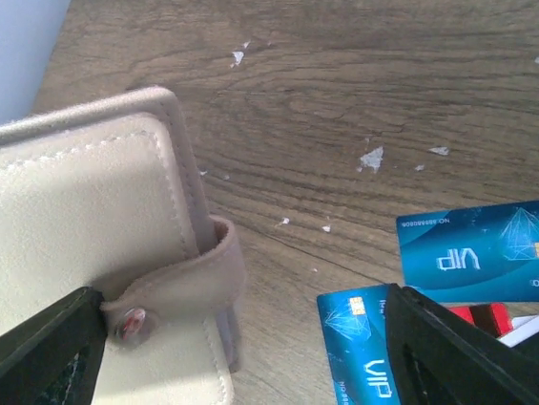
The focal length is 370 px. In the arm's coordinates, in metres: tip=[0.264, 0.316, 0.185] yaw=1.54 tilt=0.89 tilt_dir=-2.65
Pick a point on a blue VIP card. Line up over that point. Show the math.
Blue VIP card: pixel (475, 254)
Spot straight below the gripper: (245, 310)
Error right in the image: about 0.053 m
Error up in the image: about 0.026 m
Image right, in the arm's axes = (cos(yaw), sin(yaw)) = (cos(1.54), sin(1.54)) = (0.031, 1.000)
Image up, in the arm's axes = (-sin(yaw), cos(yaw)) = (-1.000, 0.031)
Move = error right * image right + error up * image up = 0.053 * (0.031, 1.000) + 0.026 * (-1.000, 0.031) = (-0.024, 0.054) m
Goal = tip + move = (0.264, 0.316) + (-0.024, 0.054) = (0.240, 0.370) m
Length of the move = sqrt((-0.024)^2 + 0.054^2) = 0.059 m
Lined up before moving (within 0.02 m)? 0.059 >= 0.02, so no
